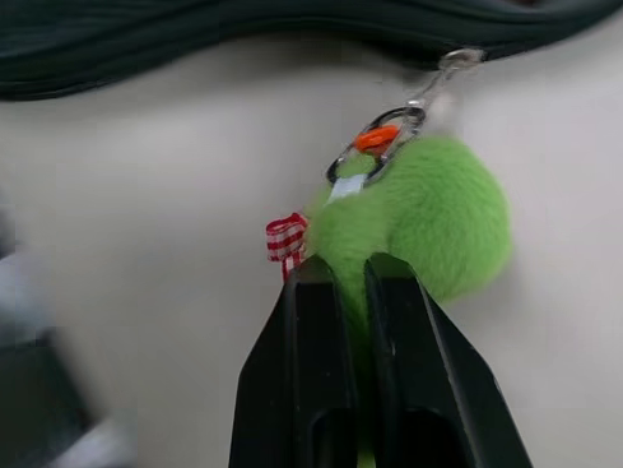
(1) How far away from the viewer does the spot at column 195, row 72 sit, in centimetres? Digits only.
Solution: 13.7
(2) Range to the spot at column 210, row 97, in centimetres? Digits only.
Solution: 13.7
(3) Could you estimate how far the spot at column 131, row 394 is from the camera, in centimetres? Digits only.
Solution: 12.3
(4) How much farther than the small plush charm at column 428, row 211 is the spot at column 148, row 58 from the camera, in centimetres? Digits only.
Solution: 2.6
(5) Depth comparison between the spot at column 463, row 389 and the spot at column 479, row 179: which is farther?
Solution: spot at column 479, row 179
